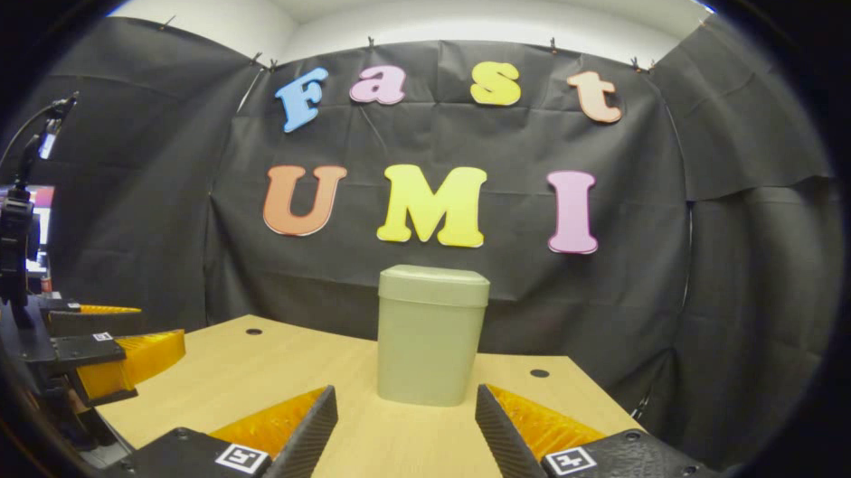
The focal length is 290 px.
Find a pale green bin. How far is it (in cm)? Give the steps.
Location: (434, 299)
Edges: (379, 331), (478, 341)
Span in the image = sqrt((478 - 379)**2 + (341 - 331)**2) = 100 px
True span ~ 18.6 cm
Depth = focal length * true span / span in the image = 290 * 18.6 / 100 = 53.9 cm
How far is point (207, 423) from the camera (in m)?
0.328
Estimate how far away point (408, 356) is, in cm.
52.2
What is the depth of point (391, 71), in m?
0.958
